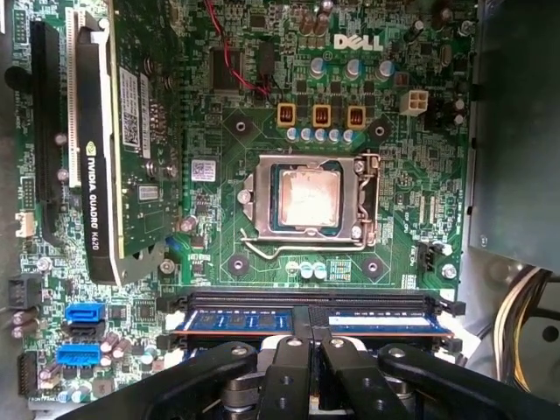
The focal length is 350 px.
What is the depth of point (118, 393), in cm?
8.4
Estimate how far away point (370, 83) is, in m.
0.18
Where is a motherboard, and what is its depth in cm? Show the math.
Location: (255, 144)
Opposite edges: (19, 201), (464, 201)
Size in pixels = 464 − 19 = 445 px
Actual size ≈ 24.3 cm
Distance from the camera = focal length × actual size ÷ size in pixels = 350 × 24.3 ÷ 445 = 19.1 cm
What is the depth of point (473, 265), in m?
0.20
